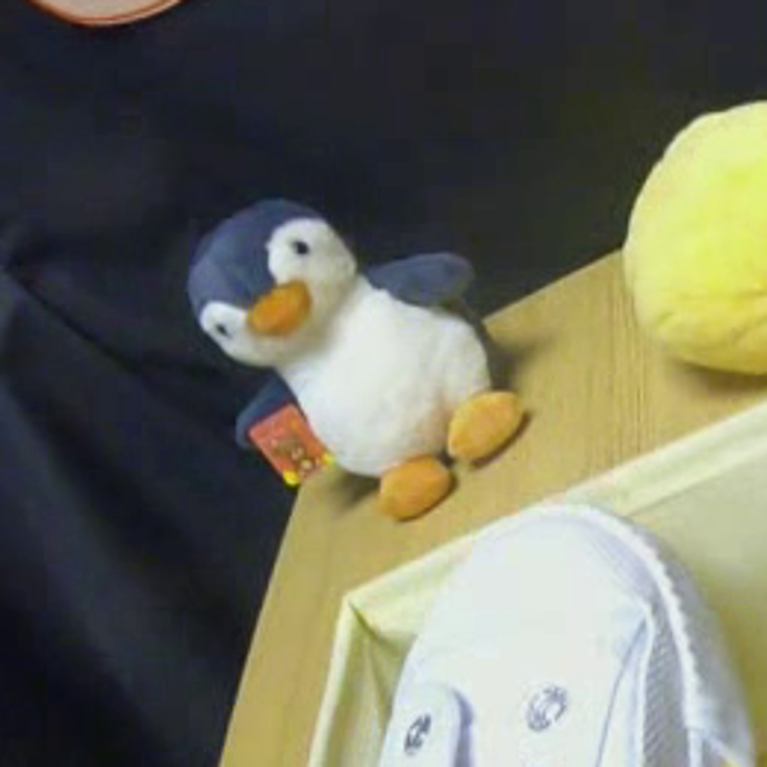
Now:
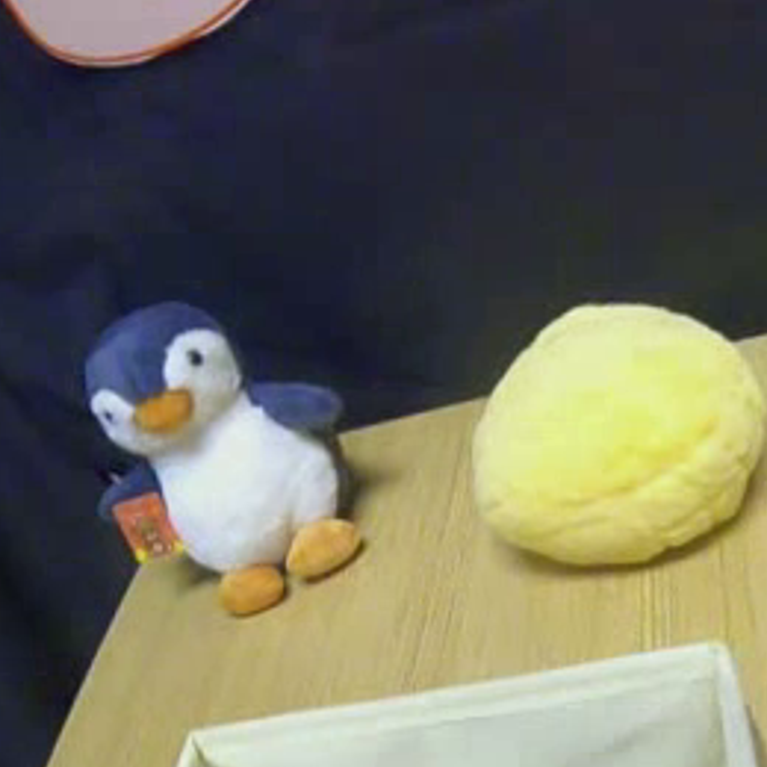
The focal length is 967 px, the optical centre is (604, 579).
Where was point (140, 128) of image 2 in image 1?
[188, 71]
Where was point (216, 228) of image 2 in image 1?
[295, 151]
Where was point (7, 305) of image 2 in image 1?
[104, 282]
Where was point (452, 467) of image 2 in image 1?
[607, 316]
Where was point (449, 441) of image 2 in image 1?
[597, 290]
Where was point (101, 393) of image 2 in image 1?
[209, 307]
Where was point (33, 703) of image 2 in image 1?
[226, 682]
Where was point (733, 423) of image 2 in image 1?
out of view
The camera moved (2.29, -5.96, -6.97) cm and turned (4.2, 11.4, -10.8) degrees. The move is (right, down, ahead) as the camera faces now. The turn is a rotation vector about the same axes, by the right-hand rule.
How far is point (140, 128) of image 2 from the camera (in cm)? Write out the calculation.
In image 1: (188, 71)
Lens distortion: too large to triangulate
Depth ≈ 65.6 cm
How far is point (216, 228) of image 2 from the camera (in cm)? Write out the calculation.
In image 1: (295, 151)
Lens distortion: too large to triangulate
Depth ≈ 72.9 cm
